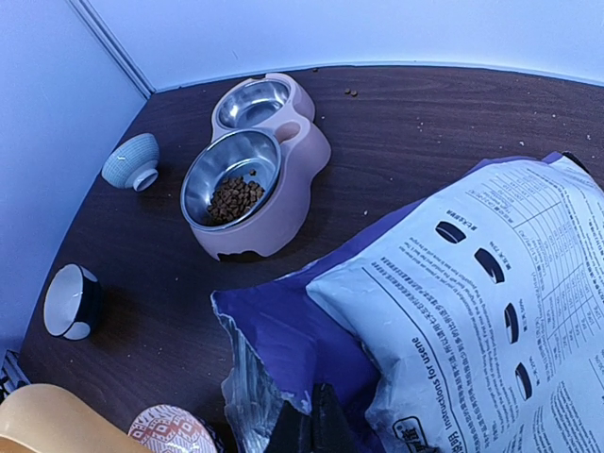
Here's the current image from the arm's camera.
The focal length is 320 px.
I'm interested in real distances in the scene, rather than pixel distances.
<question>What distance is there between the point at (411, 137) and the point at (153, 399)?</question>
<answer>459 millimetres</answer>
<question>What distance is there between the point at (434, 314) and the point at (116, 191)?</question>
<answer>601 millimetres</answer>
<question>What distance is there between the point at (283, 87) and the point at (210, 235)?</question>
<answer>252 millimetres</answer>
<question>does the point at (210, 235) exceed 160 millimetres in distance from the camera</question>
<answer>Yes</answer>
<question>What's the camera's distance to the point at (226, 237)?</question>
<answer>339 millimetres</answer>
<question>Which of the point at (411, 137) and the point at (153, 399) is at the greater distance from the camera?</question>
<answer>The point at (411, 137)</answer>
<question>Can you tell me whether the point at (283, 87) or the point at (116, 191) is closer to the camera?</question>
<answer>The point at (283, 87)</answer>
